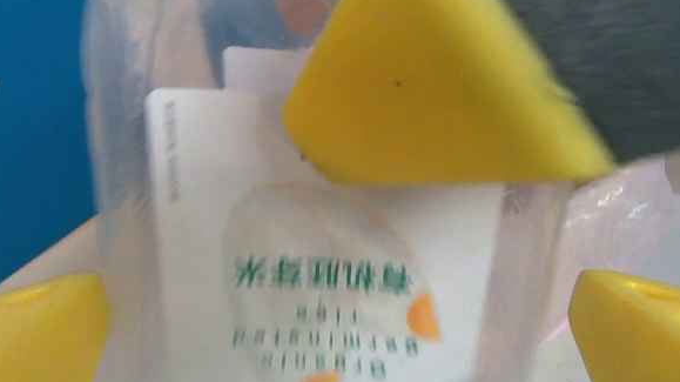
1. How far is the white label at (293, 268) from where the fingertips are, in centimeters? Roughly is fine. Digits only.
2
